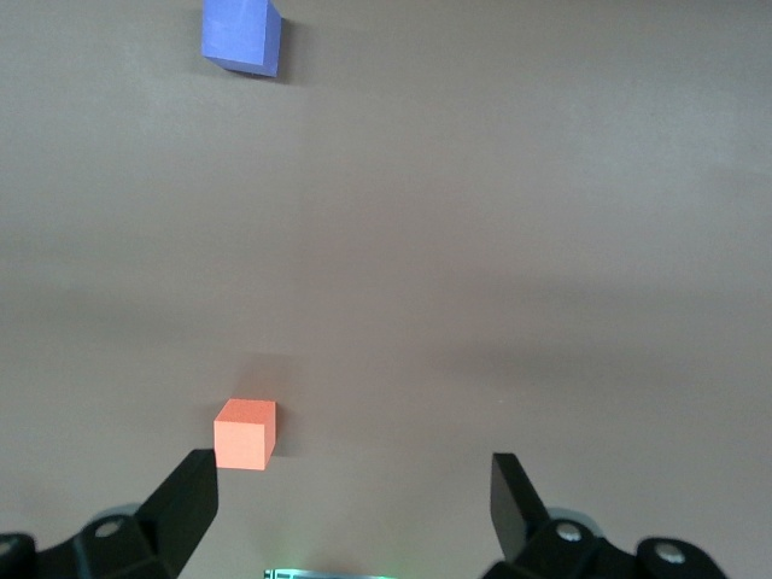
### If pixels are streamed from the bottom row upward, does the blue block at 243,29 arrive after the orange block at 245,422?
Yes.

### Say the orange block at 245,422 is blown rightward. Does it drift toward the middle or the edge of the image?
The middle.

